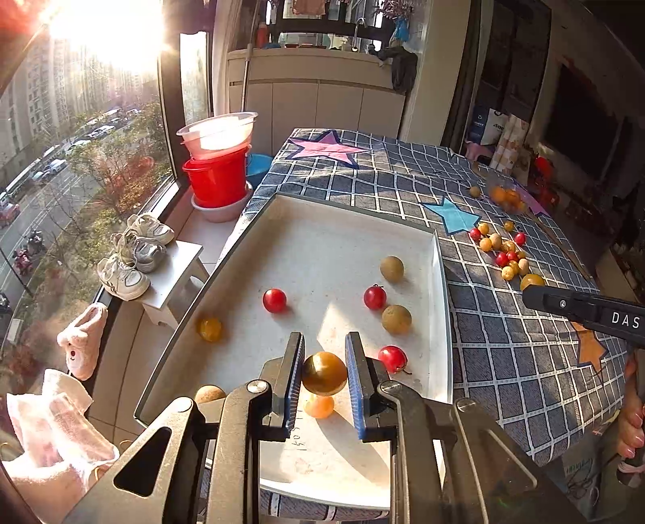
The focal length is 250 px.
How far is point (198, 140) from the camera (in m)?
0.85
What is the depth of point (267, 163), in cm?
139.9
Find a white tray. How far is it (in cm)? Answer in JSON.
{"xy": [321, 252], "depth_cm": 28.2}
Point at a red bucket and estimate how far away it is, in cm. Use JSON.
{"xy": [218, 181], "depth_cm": 103.3}
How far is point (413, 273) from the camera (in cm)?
27.4
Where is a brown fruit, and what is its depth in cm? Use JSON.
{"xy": [390, 268], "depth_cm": 24.8}
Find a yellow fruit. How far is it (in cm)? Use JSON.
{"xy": [395, 319], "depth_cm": 20.4}
